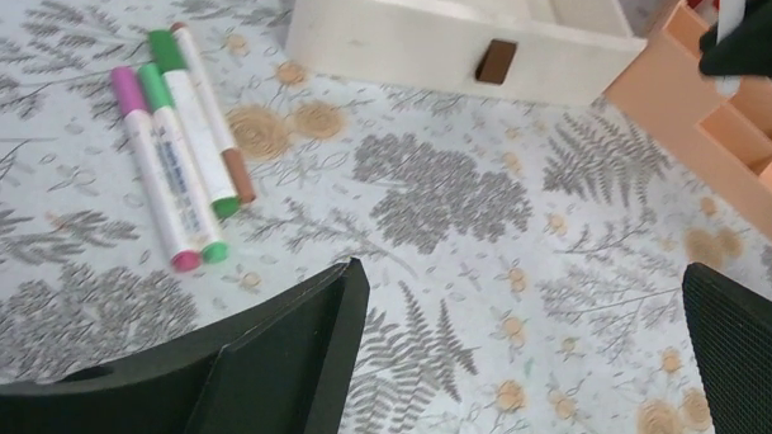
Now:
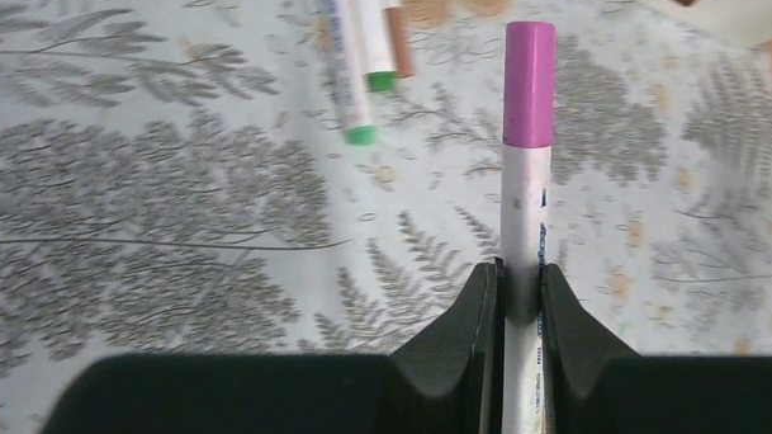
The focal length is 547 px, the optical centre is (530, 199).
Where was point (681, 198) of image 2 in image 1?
[558, 239]
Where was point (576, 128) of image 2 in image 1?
[431, 205]
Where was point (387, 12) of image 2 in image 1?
[224, 153]
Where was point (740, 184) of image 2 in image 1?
[620, 215]
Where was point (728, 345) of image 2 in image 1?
[654, 361]
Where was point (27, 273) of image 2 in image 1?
out of view
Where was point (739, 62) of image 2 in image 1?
[585, 118]
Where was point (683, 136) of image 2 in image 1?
[545, 188]
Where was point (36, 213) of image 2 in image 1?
out of view
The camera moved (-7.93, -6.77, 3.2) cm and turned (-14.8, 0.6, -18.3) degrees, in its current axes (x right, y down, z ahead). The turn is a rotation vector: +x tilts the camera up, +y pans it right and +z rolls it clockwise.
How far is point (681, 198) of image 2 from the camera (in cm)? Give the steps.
Same point in image 1: (558, 239)
Lens distortion: small
With the camera's turn undone = (558, 239) rotated by (14.8, -0.6, 18.3) degrees = (561, 105)
Shift in x = 561 - 681 = -120 px
Pixels from centre = 561 - 530 = 31 px
Depth = (focal length * move right - pixels from centre * move ahead) / shift = (547 * (-7.93) - 31 * 3.2) / (-120) = (-4337.71 - 99.2) / (-120) = -4436.91 / (-120) = 37.0 cm
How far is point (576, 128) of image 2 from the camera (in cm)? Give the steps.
Same point in image 1: (431, 205)
Lens distortion: small
With the camera's turn undone = (431, 205) rotated by (14.8, -0.6, 18.3) degrees = (448, 29)
Shift in x = 448 - 576 = -128 px
Pixels from centre = 448 - 530 = -82 px
Depth = (focal length * move right - pixels from centre * move ahead) / shift = (547 * (-7.93) - (-82) * 3.2) / (-128) = (-4337.71 - (-262.4)) / (-128) = -4075.31 / (-128) = 31.8 cm
